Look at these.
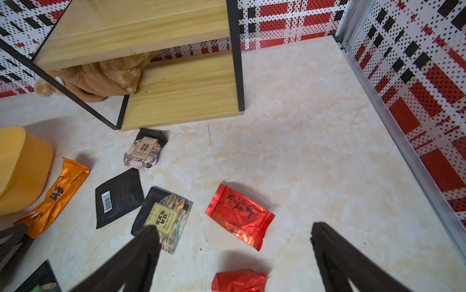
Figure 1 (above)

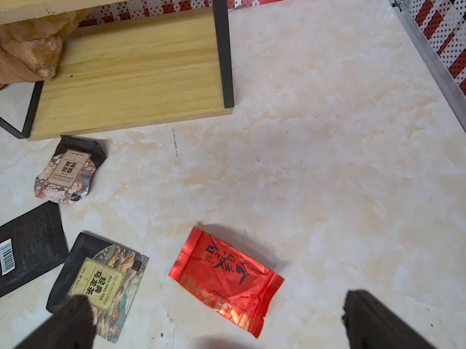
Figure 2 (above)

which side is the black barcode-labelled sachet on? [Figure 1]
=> Left.
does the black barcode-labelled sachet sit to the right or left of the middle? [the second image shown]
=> Left.
